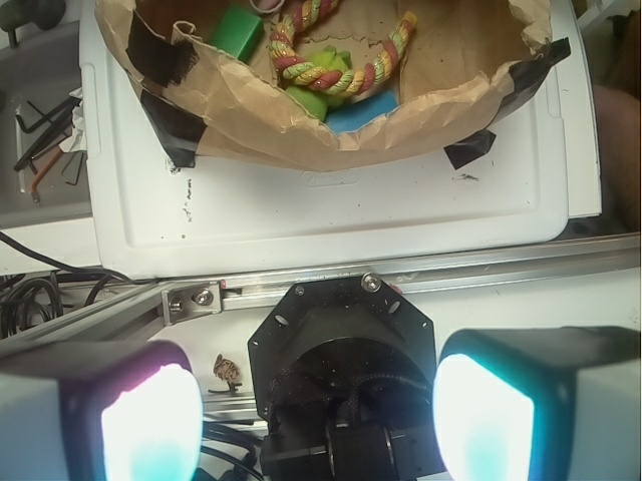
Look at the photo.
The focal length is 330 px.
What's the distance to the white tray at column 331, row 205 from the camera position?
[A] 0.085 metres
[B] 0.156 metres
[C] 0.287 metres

[C] 0.287 metres

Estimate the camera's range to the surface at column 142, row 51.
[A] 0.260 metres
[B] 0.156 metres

[B] 0.156 metres

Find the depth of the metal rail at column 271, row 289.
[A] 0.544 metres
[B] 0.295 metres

[B] 0.295 metres

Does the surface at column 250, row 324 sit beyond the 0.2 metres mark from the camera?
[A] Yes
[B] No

[A] Yes

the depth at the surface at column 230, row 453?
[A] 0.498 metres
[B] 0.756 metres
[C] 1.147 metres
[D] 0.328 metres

[D] 0.328 metres

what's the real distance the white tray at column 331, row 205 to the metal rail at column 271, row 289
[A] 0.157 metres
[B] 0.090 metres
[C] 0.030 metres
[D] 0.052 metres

[B] 0.090 metres

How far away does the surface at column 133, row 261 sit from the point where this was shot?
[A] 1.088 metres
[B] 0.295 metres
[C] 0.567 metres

[B] 0.295 metres

